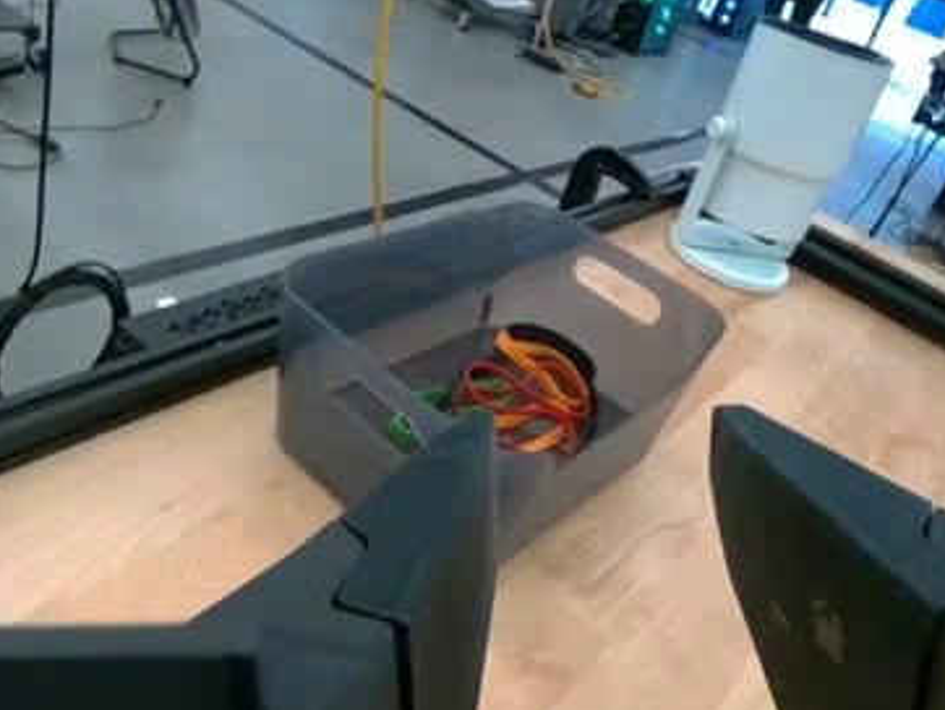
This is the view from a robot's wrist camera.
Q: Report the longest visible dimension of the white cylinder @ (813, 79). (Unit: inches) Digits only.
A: 6.1
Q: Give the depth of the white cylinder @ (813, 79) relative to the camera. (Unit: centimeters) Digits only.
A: 58.4
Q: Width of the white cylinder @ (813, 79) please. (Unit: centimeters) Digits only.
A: 9.9
